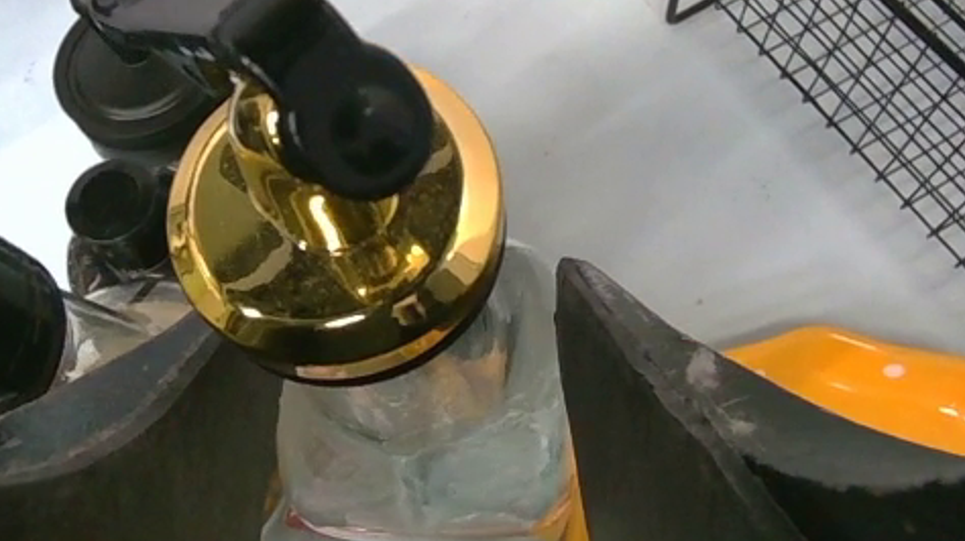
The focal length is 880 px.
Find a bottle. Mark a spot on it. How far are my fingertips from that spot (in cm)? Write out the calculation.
Where the fingertips would meet: at (419, 281), depth ≈ 14.9 cm
Bottle: at (353, 269), depth ≈ 8.9 cm
Forward = object depth − fingertip depth = 8.9 − 14.9 = -6.0 cm
Right of the fingertips ≈ -0.7 cm
Down from the fingertips ≈ -0.8 cm
Total distance = √(forward² + right² + down²) = √((-6.0)² + (-0.7)² + (-0.8)²) = 6.1 cm
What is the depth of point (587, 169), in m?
0.37
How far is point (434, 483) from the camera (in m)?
0.14
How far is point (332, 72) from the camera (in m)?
0.06
